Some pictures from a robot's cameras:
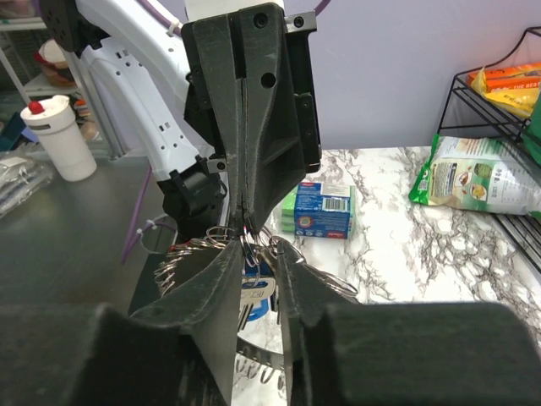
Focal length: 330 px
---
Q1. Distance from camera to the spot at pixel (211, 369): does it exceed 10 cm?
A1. No.

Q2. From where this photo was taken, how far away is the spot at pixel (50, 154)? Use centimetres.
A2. ~69 cm.

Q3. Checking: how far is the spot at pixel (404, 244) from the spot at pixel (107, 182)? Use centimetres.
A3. ~62 cm.

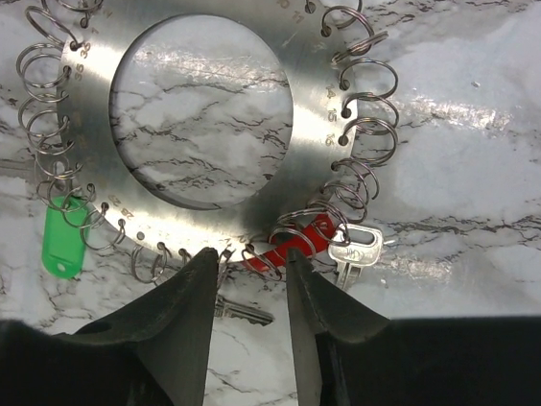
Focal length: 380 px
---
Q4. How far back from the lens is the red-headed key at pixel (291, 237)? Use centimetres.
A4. ~17 cm.

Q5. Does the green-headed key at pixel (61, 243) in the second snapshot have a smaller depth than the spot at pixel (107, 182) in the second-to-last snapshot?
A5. Yes.

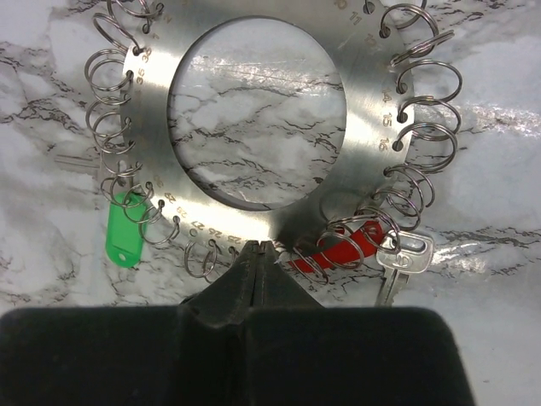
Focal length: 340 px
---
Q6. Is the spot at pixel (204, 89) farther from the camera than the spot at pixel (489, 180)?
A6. Yes.

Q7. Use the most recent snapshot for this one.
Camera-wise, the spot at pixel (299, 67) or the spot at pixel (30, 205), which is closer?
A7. The spot at pixel (299, 67).

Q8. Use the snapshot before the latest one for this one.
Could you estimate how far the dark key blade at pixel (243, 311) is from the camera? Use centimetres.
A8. ~20 cm.

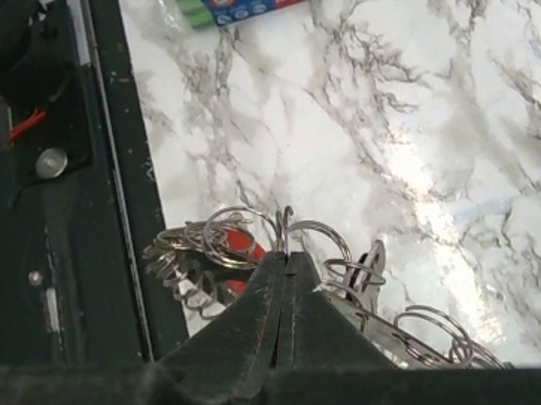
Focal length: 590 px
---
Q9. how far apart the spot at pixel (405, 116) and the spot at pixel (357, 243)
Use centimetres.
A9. ~11 cm.

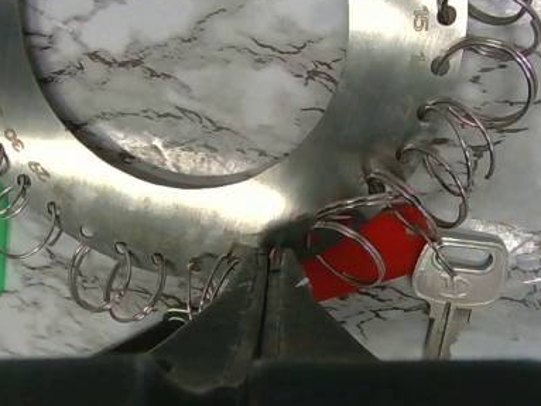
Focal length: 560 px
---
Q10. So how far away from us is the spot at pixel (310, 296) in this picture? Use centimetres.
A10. ~11 cm.

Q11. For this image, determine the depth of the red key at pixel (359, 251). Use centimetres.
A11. ~15 cm.

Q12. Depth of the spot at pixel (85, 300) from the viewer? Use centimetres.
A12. ~18 cm.

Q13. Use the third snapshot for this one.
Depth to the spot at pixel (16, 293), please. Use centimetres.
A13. ~24 cm.

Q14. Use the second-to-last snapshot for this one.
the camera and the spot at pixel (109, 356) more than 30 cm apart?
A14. Yes.

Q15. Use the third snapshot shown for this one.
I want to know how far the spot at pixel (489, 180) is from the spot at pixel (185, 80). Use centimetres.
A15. ~14 cm.

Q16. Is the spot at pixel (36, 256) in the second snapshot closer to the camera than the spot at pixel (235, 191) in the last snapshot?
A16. No.

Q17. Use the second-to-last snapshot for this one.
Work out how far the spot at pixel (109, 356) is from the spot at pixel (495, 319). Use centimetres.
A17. ~28 cm.

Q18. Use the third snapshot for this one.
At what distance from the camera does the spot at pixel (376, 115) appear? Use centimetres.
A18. ~14 cm.

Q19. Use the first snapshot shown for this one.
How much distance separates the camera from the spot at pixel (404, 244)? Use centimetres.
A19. ~55 cm.

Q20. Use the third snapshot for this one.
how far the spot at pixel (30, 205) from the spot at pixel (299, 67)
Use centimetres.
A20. ~19 cm.

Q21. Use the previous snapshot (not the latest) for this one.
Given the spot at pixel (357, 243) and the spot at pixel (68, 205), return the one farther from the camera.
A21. The spot at pixel (68, 205).

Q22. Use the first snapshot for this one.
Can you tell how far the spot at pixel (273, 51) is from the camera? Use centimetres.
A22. ~17 cm.

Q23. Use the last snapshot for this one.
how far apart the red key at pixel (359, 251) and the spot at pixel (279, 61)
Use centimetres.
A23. ~5 cm.

